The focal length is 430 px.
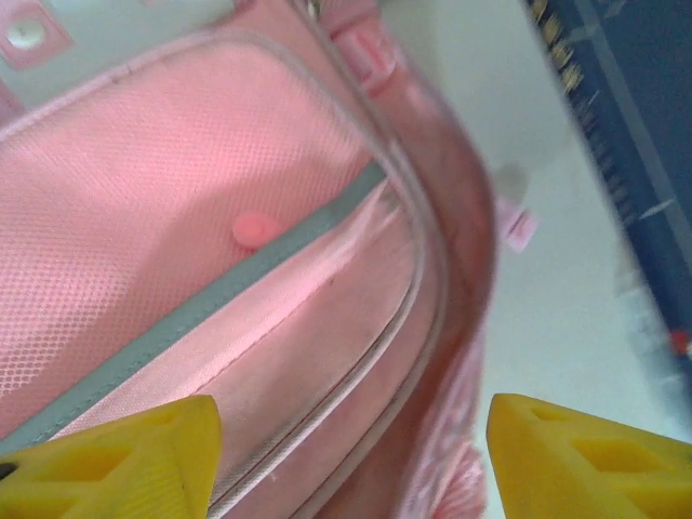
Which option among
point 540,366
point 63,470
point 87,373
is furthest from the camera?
point 540,366

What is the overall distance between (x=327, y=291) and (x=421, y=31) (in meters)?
0.248

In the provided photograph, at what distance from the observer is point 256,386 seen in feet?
0.486

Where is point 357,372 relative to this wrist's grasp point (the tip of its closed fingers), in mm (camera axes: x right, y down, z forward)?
(2, 6, 59)

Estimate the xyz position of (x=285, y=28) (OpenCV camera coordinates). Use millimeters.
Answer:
(-28, -106, 194)

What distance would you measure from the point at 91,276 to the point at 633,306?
1.115 ft

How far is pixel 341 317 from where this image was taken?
0.156 m

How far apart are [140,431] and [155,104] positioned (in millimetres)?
133

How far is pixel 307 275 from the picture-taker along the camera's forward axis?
0.155 meters

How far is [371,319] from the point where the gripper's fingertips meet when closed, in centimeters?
6.6

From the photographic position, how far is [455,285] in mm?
191

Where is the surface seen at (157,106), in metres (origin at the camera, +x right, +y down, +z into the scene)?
(-0.073, -0.059, 0.163)

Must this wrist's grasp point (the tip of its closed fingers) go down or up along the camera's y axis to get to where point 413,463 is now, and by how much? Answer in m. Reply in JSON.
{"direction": "down", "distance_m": 0.045}

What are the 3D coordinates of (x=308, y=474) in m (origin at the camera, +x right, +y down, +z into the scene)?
(-0.013, 0.076, 0.150)

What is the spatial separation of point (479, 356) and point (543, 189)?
0.186 meters

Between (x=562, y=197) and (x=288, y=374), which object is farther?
(x=562, y=197)

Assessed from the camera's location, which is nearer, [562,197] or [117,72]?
[117,72]

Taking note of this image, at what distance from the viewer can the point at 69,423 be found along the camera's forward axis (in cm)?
12.8

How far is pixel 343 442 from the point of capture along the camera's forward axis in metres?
0.154

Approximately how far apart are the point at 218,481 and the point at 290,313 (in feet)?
0.196

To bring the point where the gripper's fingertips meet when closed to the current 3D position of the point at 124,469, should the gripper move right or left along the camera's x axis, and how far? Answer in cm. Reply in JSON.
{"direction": "left", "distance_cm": 3.5}

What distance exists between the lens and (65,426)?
12.8cm

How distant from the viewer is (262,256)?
0.500 feet

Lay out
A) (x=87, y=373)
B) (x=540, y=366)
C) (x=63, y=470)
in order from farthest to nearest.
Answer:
(x=540, y=366) > (x=87, y=373) > (x=63, y=470)

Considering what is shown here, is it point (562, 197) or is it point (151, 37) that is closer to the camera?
point (151, 37)

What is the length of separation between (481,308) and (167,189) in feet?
0.448

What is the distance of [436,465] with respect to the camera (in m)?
0.169
